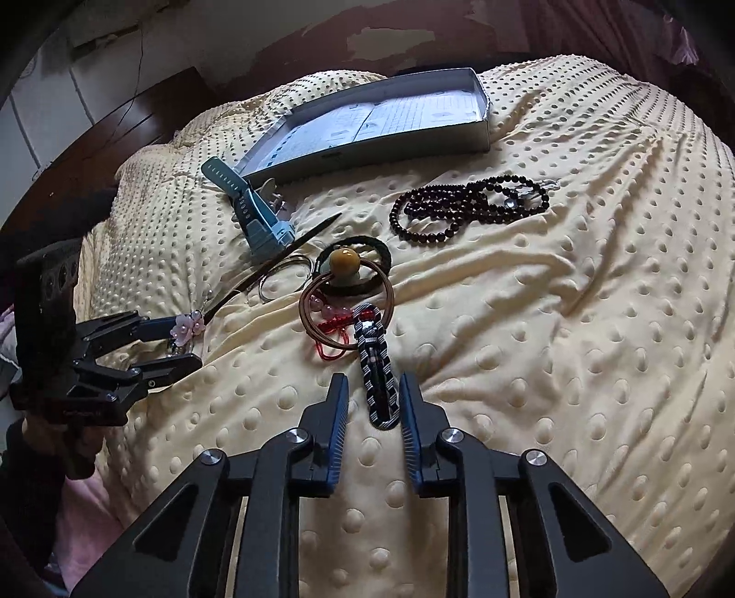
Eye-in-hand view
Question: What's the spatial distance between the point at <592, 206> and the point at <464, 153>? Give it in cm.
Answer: Approximately 13.5 cm.

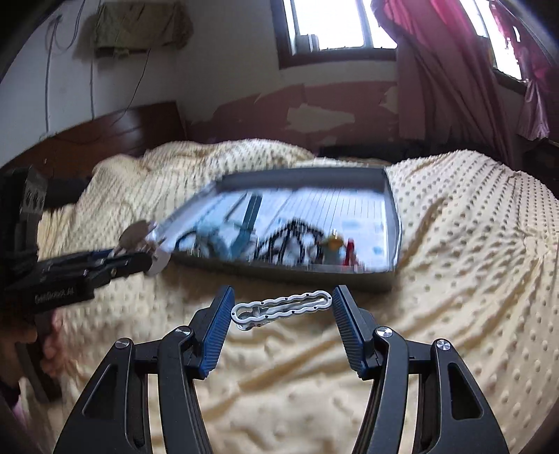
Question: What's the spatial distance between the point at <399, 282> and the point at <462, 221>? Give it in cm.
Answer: Approximately 13.7 cm.

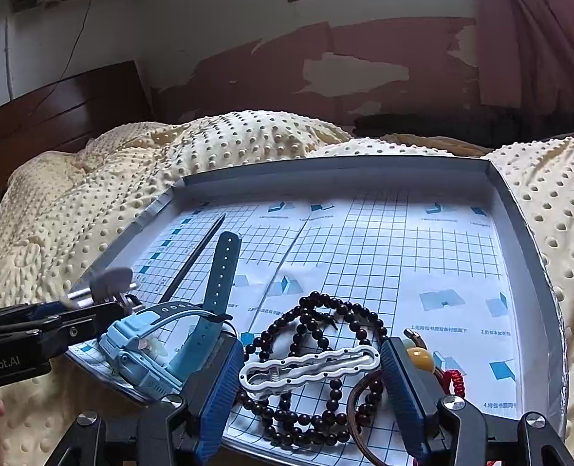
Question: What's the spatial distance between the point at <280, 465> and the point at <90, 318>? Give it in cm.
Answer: Approximately 13.3 cm.

